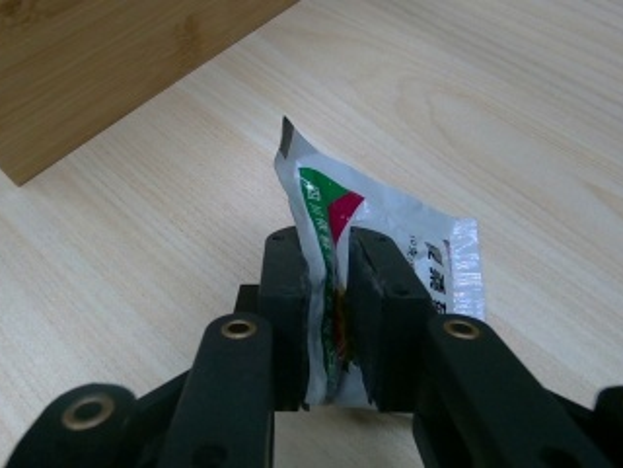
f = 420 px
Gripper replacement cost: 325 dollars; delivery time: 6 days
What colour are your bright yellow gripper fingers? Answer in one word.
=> Black
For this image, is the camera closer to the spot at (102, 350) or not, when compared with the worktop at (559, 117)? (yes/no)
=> Yes
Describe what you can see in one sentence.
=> A black two-fingered gripper is pinching a small, mostly white packet with green and red printing above a pale wood-grain surface, with a brown wooden object in the top left corner.
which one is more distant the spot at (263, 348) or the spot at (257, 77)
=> The spot at (257, 77)
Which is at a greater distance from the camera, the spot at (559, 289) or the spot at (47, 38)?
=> The spot at (559, 289)
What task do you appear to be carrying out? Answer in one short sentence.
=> I seem to be picking up a small packet from a table.
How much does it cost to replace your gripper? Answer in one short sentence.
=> Replacing my gripper costs 325 dollars.
